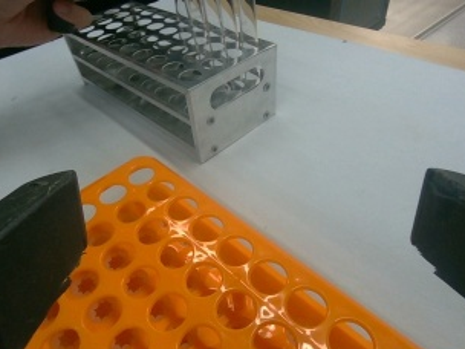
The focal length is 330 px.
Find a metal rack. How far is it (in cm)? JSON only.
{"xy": [184, 72], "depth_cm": 27.1}
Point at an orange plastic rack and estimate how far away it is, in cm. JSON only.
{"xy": [207, 282], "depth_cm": 16.7}
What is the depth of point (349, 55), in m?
0.419
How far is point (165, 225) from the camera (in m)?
0.191
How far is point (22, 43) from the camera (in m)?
0.322
